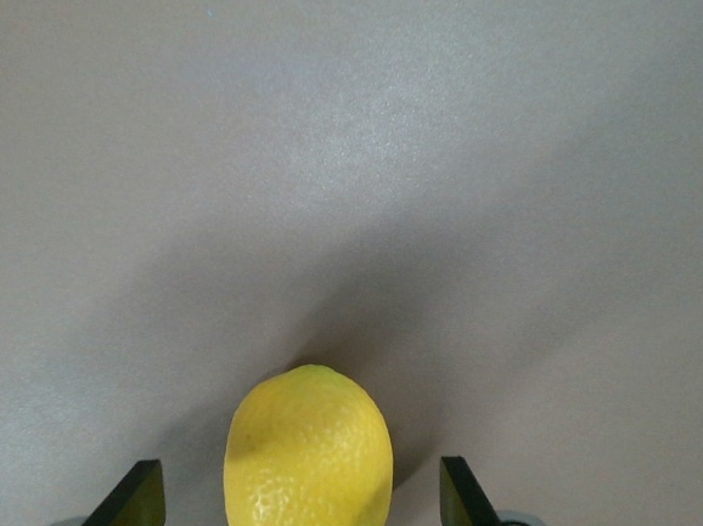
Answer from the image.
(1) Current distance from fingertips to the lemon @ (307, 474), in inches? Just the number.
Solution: 0.5
